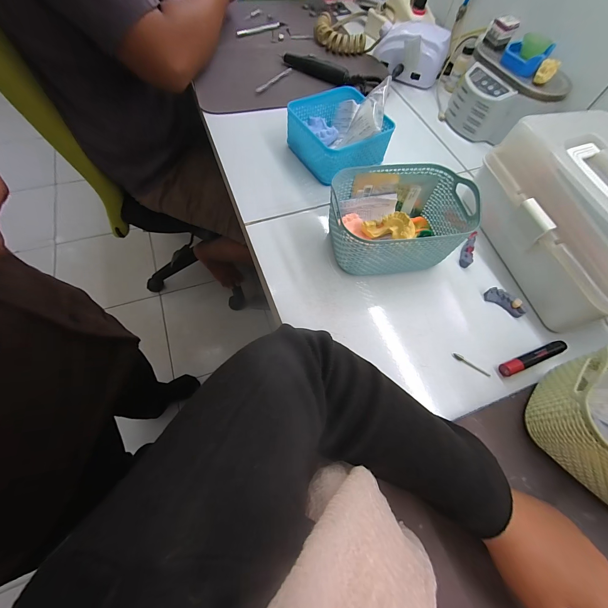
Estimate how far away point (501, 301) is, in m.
0.36
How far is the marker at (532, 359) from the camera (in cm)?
33.1
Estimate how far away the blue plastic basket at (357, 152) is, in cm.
45.3
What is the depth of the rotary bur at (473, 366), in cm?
32.8
